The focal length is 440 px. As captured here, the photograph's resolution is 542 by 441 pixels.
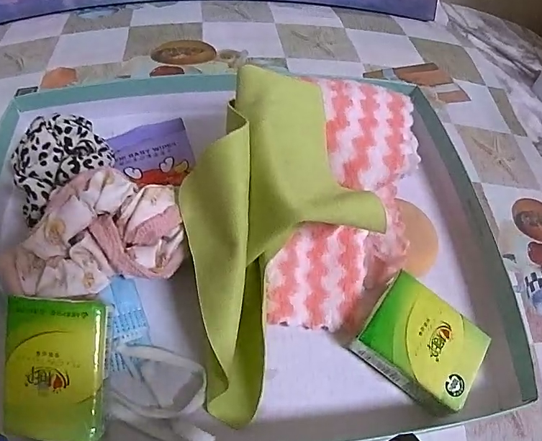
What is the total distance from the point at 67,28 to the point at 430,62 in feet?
1.129

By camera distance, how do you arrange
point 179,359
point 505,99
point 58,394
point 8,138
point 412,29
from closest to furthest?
point 58,394 → point 179,359 → point 8,138 → point 505,99 → point 412,29

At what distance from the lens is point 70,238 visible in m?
0.191

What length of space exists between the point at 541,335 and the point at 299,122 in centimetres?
20.3

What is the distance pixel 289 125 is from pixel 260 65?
174 mm

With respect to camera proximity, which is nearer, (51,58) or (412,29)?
(51,58)

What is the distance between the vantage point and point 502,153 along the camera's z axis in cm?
33.4

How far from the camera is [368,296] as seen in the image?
0.755 feet

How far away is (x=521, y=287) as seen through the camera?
0.262m

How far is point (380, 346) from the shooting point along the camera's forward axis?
0.653ft

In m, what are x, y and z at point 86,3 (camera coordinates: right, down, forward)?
(-0.176, -0.234, 0.391)

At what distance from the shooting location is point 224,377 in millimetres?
188

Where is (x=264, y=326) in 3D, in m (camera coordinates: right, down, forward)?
(-0.002, 0.047, 0.192)

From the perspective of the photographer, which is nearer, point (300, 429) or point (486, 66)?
point (300, 429)

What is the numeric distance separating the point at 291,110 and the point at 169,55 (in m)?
0.195

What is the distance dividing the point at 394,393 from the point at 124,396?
136mm

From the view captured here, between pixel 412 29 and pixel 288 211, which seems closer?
pixel 288 211

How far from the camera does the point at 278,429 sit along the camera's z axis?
19.1 centimetres

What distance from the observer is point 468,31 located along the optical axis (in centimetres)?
46.0

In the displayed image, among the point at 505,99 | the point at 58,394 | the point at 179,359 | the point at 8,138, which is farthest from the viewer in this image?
the point at 505,99

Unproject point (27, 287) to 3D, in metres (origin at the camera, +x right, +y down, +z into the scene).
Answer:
(-0.112, 0.028, 0.182)

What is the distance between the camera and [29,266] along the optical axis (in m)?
0.184

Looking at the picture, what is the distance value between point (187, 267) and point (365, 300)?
0.096 meters
